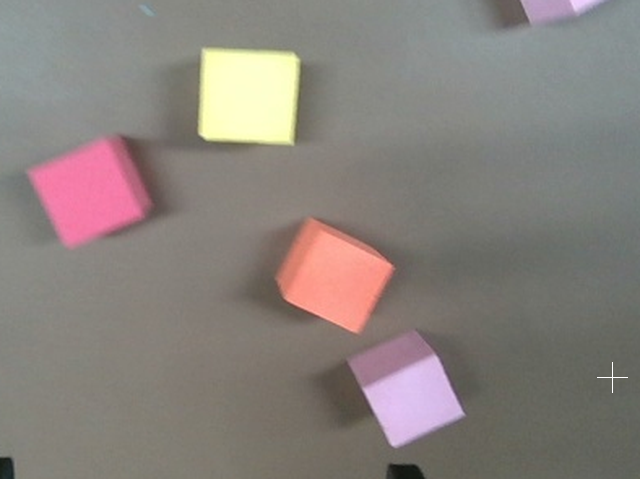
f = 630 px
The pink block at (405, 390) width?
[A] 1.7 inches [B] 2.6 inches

B

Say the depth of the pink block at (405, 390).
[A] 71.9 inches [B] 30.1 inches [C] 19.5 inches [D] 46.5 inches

C

